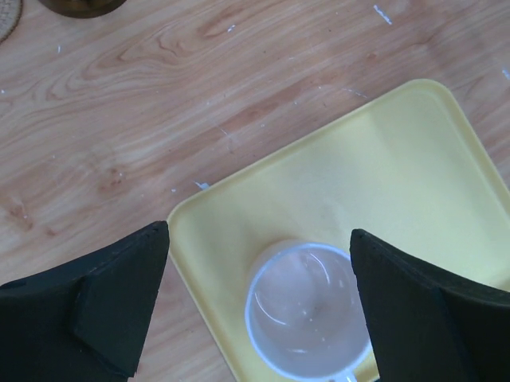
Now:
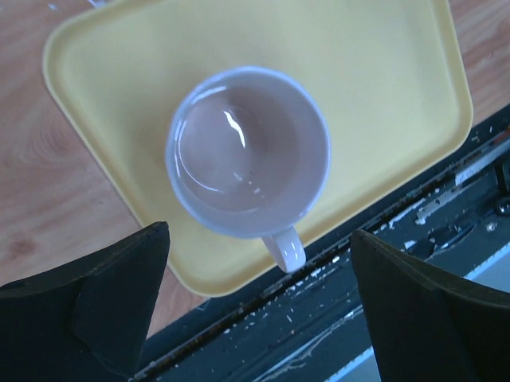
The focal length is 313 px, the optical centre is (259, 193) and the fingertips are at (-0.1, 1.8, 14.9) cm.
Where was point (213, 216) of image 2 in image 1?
[272, 351]
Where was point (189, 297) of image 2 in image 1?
out of view
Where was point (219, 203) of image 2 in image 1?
[280, 338]
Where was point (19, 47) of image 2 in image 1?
[151, 218]
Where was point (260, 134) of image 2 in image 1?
[327, 280]
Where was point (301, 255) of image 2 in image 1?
out of view
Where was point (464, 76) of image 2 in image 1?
out of view
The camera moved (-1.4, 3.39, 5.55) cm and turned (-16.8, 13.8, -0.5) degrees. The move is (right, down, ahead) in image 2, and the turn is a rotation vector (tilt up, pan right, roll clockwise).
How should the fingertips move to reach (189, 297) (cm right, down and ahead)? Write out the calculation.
Match in image 1: out of view, so can't triangulate
Depth by eye ≈ 26.1 cm
Right of the camera = (x − centre x) × depth ÷ focal length = (189 − 259) × 26.1 ÷ 313 = -5.8 cm
Down from the camera = (y − centre y) × depth ÷ focal length = (297 − 193) × 26.1 ÷ 313 = 8.7 cm
Offset = (right, down, depth) − fingertips = (-5.8, 8.7, 26.1) − (-0.1, 1.8, 14.9) = (-5.7, 6.9, 11.2) cm
Between the fingers? no
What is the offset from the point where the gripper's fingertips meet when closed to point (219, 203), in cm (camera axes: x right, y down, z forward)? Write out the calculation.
Match in image 1: (280, 338)
Lens distortion: small
With the camera's turn undone = (280, 338) rotated by (16.8, -13.8, 0.5) degrees = (204, 238)
Disparity in y = 238 − 203 = 35 px
Pixels from centre = 238 − 193 = 45 px
Depth = (focal length × move down − pixels from centre × move ahead) ÷ disparity = (313 × 3.39 − 45 × 5.55) ÷ 35 = (1061.07 − 249.75) ÷ 35 = 811.32 ÷ 35 = 23.2 cm
Right of the camera = (x − centre x) × depth ÷ focal length = (219 − 259) × 23.2 ÷ 313 = -3.0 cm
Down from the camera = (y − centre y) × depth ÷ focal length = (203 − 193) × 23.2 ÷ 313 = 0.7 cm
Offset = (right, down, depth) − fingertips = (-3.0, 0.7, 23.2) − (-0.1, 1.8, 14.9) = (-2.9, -1.1, 8.3) cm
Between the fingers? no
